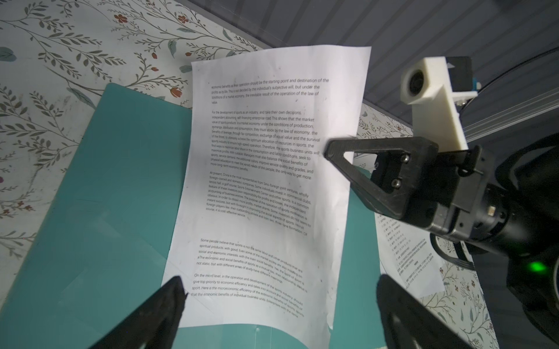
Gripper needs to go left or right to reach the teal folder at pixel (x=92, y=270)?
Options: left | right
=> left
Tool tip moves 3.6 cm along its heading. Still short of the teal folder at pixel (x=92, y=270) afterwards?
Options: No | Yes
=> Yes
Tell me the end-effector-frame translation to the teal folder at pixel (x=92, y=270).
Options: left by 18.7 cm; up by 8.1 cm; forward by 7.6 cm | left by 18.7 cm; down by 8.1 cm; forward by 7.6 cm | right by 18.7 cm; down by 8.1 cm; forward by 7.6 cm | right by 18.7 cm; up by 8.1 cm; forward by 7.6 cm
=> left by 18.7 cm; down by 8.1 cm; forward by 7.6 cm
